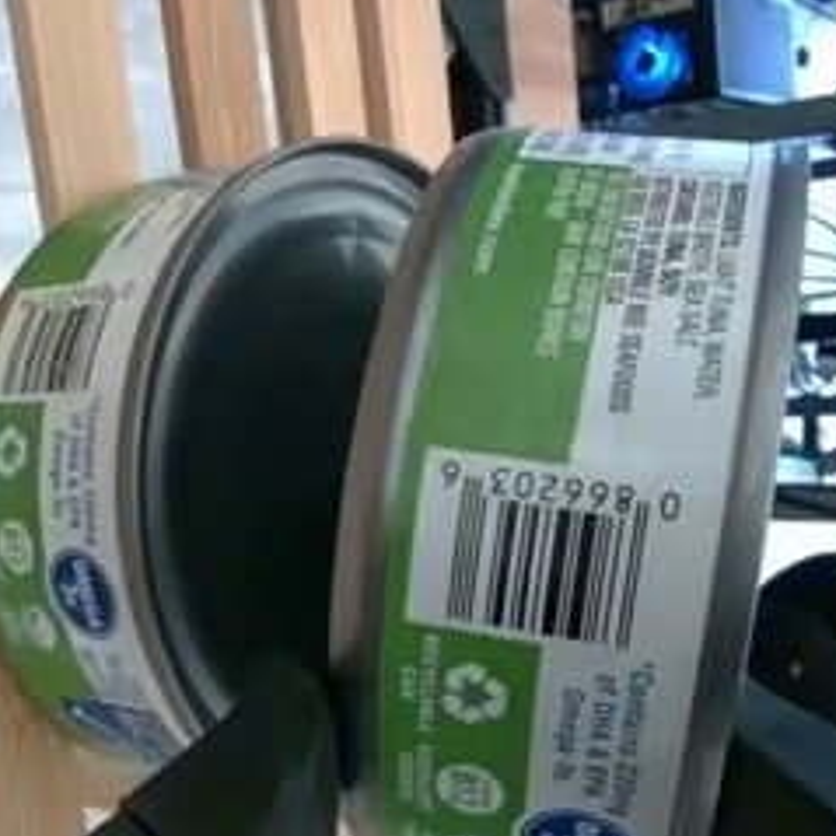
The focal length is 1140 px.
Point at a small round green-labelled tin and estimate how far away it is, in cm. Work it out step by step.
Pixel: (578, 515)
Edges: (349, 474), (759, 546)
Size in pixels = √((759 − 349)² + (546 − 474)²) = 416 px
Actual size ≈ 3.0 cm
Depth = focal length × actual size ÷ size in pixels = 1140 × 3.0 ÷ 416 = 8.2 cm
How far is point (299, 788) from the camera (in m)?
0.081
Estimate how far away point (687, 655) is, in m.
0.082
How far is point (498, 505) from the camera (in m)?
0.083
